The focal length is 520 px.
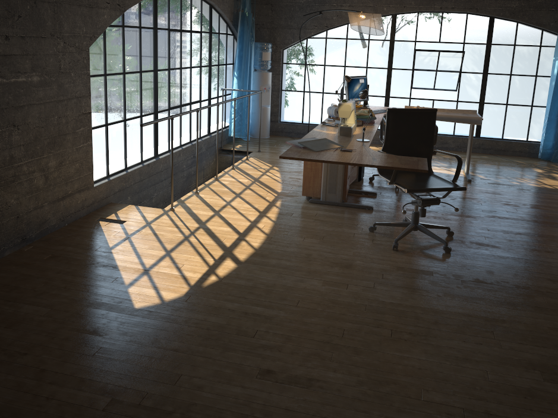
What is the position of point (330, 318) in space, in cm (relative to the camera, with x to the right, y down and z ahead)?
(28, 60, 298)

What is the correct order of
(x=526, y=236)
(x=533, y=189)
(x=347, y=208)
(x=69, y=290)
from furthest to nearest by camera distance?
(x=533, y=189), (x=347, y=208), (x=526, y=236), (x=69, y=290)

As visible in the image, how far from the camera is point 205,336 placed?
2753 millimetres

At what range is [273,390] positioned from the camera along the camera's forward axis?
237cm

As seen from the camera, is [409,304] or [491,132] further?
[491,132]

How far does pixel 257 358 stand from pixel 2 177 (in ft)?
6.92

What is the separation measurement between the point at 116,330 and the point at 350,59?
2117 cm

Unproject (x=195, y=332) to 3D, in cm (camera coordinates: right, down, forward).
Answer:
(-43, 63, 279)

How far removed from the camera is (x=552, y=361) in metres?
2.69

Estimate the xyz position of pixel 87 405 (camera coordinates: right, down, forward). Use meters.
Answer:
(-0.78, 0.80, 2.23)

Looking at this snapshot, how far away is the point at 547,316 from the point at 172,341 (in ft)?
6.96

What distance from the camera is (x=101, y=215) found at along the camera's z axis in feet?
14.5

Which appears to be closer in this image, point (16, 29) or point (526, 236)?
point (16, 29)

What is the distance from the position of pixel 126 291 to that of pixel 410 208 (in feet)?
9.32

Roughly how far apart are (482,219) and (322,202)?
144 centimetres

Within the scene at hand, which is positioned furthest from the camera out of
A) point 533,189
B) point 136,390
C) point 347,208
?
point 533,189

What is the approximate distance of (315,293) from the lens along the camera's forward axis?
10.7 feet

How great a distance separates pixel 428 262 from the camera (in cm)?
379

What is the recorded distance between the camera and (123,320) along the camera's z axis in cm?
286

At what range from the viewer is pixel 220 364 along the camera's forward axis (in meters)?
2.53

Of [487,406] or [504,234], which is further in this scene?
[504,234]

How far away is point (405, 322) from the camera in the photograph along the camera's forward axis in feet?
9.78

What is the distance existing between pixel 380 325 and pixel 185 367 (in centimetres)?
107
